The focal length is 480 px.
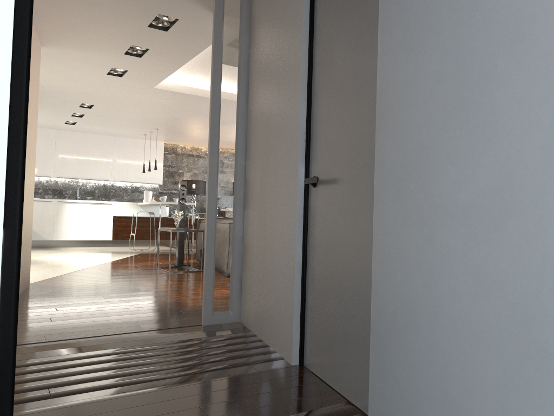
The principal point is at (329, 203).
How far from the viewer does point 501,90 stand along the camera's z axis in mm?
990

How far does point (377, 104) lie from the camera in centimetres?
144

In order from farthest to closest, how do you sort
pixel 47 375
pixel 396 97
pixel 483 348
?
1. pixel 47 375
2. pixel 396 97
3. pixel 483 348

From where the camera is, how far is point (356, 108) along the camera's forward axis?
2079mm

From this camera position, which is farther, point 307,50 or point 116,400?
point 307,50

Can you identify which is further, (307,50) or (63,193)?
(63,193)

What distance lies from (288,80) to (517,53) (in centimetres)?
193

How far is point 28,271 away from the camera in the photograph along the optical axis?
15.8 feet

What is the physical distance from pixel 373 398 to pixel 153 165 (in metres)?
11.0

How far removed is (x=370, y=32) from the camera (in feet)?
6.52

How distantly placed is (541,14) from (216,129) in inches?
110

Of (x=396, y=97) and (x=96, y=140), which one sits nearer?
(x=396, y=97)

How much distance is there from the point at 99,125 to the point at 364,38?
8.94 m

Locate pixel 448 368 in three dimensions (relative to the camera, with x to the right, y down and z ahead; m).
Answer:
(0.28, 0.38, 1.11)

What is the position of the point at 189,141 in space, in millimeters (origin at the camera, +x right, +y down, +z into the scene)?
(-3302, -1468, 11254)

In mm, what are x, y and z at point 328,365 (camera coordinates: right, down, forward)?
(-4, 761, 2229)

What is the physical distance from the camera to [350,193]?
210 cm

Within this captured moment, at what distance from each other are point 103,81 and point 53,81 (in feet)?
2.32

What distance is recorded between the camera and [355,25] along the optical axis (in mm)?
2122

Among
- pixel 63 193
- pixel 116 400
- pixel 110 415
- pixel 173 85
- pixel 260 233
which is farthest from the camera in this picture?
pixel 63 193

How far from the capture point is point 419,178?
124 cm

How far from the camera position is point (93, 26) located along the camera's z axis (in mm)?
4439

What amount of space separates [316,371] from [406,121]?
151 cm
